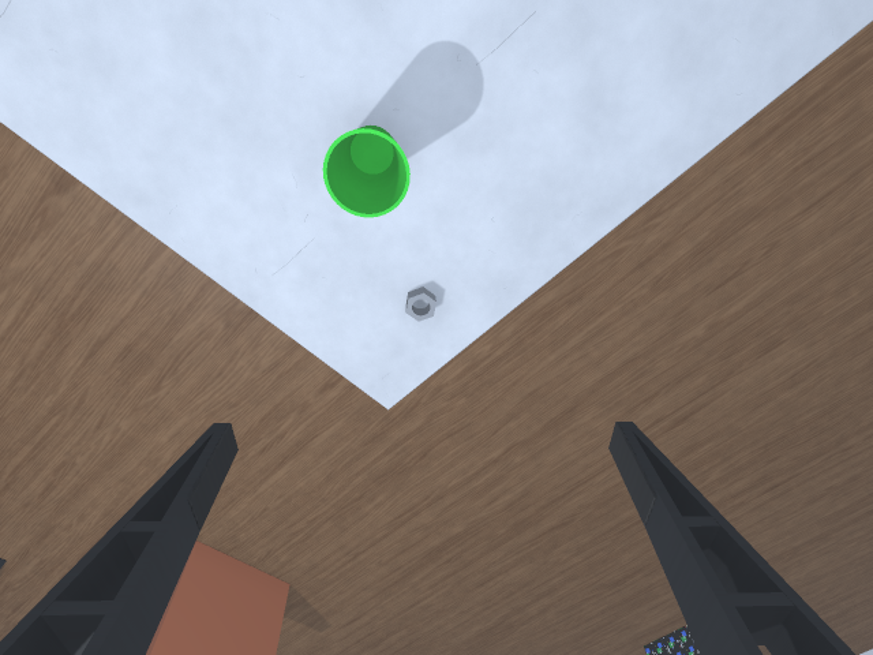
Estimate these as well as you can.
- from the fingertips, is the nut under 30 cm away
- No.
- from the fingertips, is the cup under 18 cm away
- No.
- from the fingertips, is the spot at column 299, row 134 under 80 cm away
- Yes.
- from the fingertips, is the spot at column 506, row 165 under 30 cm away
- No.
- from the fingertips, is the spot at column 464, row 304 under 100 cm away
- Yes.
